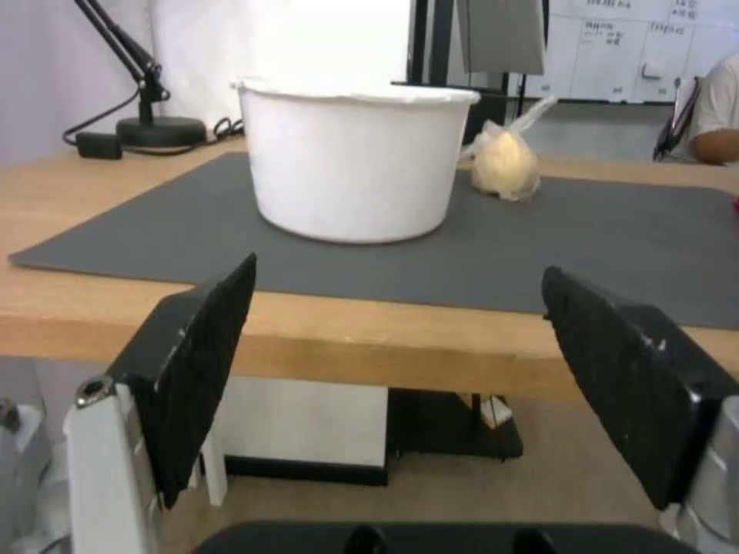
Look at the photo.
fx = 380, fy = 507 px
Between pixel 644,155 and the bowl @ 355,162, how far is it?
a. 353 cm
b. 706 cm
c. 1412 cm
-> a.
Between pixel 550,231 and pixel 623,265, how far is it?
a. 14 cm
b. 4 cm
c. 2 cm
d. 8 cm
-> d.
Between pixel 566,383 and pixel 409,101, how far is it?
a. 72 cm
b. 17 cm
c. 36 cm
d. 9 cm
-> b.
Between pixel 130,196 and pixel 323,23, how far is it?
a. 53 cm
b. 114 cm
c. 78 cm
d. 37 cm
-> a.
